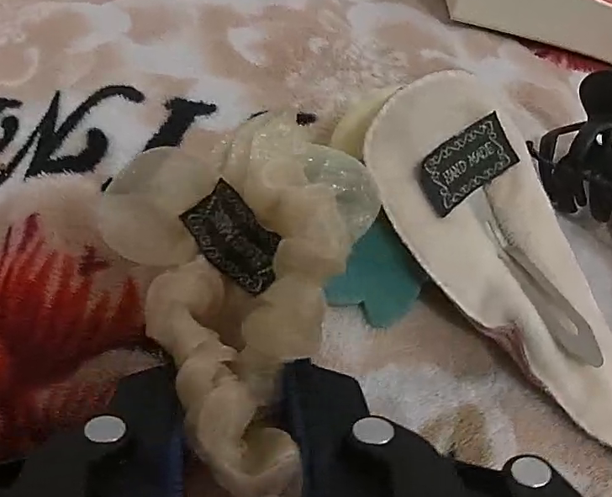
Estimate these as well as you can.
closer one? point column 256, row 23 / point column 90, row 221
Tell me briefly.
Point column 90, row 221 is nearer.
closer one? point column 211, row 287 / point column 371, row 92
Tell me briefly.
Point column 211, row 287 is nearer.
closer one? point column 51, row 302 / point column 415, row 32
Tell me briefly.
Point column 51, row 302 is nearer.
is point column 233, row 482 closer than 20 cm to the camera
yes
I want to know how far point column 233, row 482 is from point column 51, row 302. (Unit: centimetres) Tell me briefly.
7.2 cm
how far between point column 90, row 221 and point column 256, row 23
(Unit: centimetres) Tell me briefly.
Estimated: 13.1 cm.
